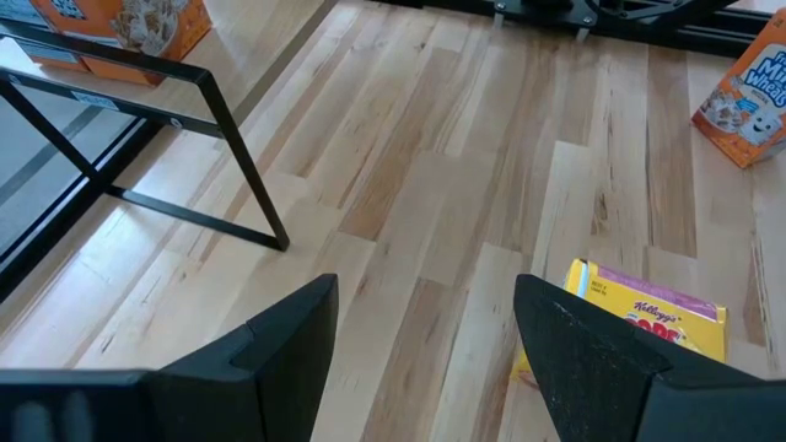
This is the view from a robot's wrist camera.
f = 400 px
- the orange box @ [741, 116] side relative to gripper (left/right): right
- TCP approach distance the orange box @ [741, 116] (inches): 11.5
